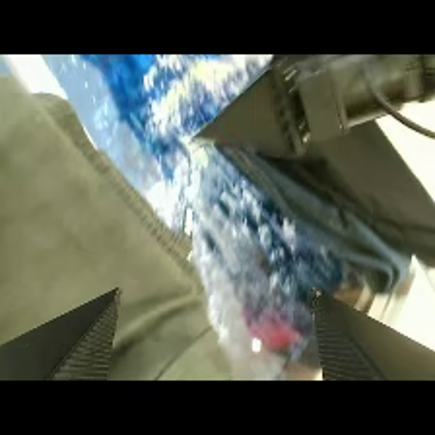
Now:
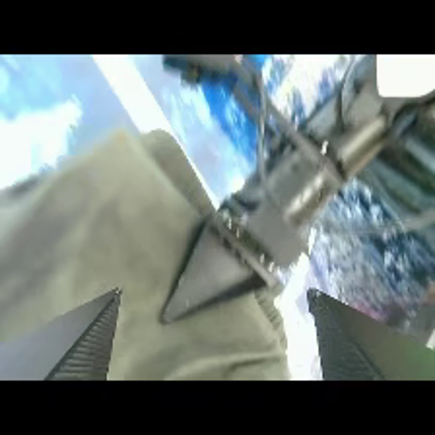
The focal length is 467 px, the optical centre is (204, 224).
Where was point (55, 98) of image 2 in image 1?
out of view
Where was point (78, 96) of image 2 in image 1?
out of view
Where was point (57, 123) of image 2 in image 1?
out of view
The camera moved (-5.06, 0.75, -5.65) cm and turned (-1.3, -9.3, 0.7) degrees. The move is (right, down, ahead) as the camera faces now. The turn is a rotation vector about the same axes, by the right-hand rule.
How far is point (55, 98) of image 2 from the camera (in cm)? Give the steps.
In image 1: out of view, so can't triangulate
Depth by eye: about 39.0 cm
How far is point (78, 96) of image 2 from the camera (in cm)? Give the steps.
In image 1: out of view, so can't triangulate
Depth by eye: about 40.3 cm
